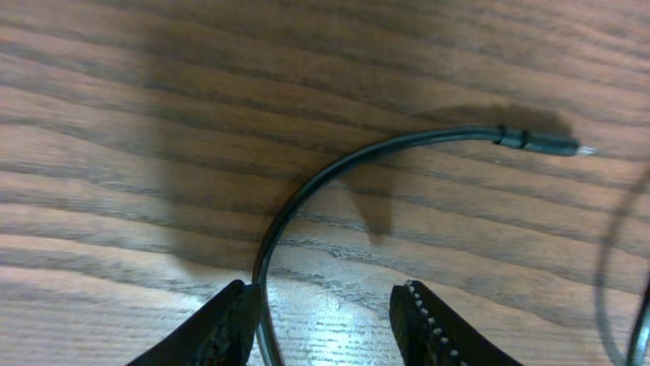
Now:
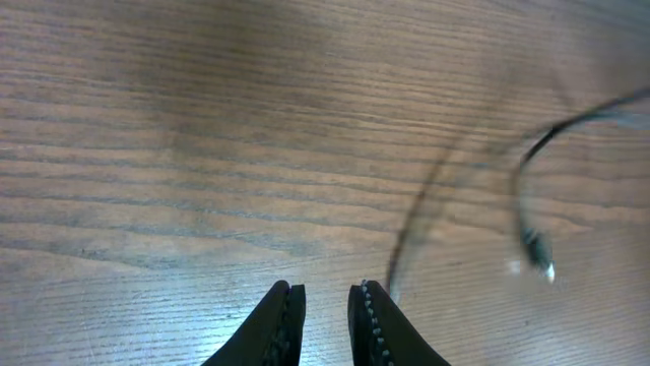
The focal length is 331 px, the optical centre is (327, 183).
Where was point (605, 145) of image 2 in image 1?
out of view
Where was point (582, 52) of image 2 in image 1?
out of view
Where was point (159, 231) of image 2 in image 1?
[590, 279]
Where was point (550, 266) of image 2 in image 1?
out of view
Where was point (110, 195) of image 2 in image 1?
[551, 222]
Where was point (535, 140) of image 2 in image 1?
out of view
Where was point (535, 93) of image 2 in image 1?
out of view
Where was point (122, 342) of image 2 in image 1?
out of view
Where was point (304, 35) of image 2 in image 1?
out of view
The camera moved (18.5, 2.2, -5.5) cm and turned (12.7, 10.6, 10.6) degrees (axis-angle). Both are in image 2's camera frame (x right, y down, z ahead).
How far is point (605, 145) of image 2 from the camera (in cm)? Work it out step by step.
Match in image 1: out of view, so can't triangulate
Depth: about 31.4 cm
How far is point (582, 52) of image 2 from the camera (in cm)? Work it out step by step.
Match in image 1: out of view, so can't triangulate
Depth: about 30.3 cm
